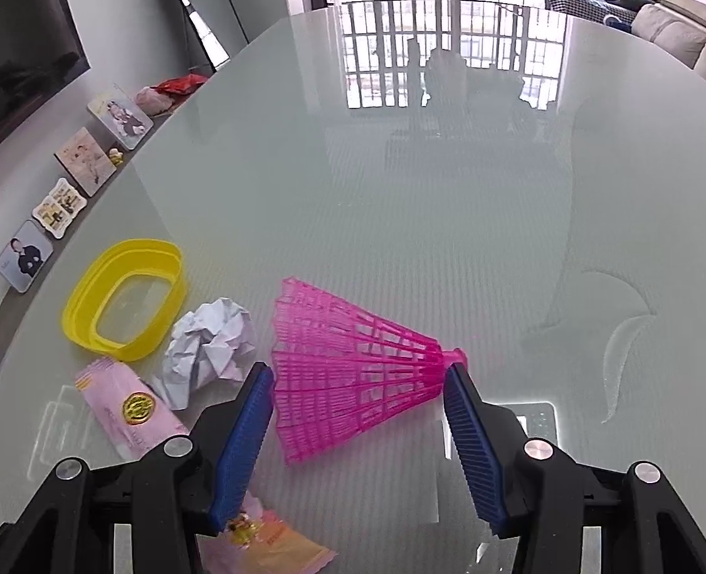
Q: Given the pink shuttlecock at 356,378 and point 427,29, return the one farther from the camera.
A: point 427,29
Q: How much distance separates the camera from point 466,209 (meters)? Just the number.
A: 0.218
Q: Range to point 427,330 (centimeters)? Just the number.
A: 16.9
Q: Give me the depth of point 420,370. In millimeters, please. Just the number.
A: 140
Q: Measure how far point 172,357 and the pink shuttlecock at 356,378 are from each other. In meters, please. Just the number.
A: 0.073
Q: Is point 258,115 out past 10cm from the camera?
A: Yes
